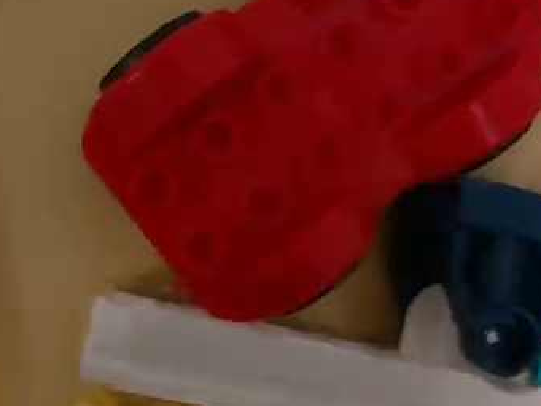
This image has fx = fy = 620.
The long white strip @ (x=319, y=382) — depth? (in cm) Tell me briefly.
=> Estimated at 12.8 cm.
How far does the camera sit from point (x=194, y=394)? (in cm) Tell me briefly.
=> I'd say 12.7 cm.
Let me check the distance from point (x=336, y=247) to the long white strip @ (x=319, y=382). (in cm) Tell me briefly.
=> Straight line: 3.0 cm.
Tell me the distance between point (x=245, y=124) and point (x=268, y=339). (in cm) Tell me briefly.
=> roughly 4.4 cm
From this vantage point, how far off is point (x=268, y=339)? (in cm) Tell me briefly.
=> The depth is 12.9 cm.
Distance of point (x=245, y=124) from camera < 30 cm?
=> Yes.
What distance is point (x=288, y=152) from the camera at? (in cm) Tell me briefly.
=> Depth: 12.7 cm.
